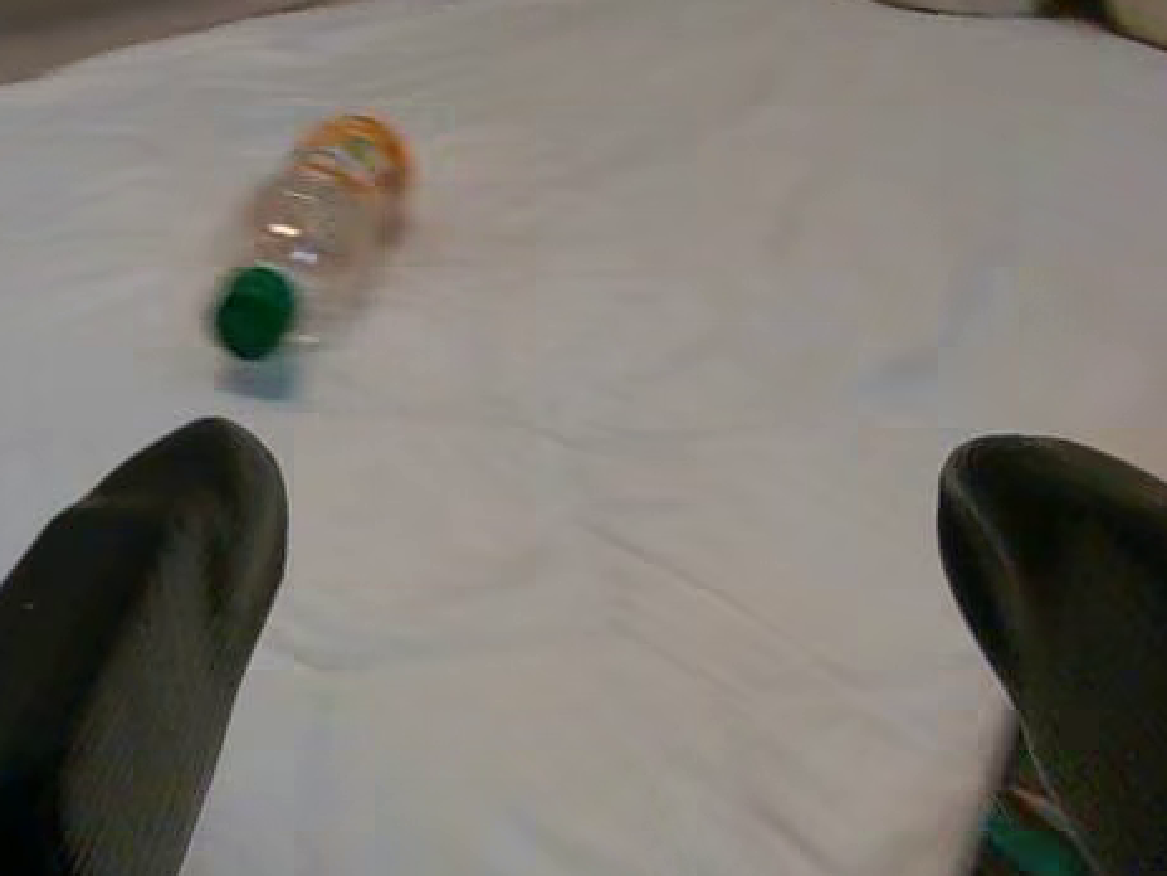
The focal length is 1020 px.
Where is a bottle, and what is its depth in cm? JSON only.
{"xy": [325, 212], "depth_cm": 44.6}
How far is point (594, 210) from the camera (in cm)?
55.2
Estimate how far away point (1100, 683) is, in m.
0.08
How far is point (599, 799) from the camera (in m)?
0.27
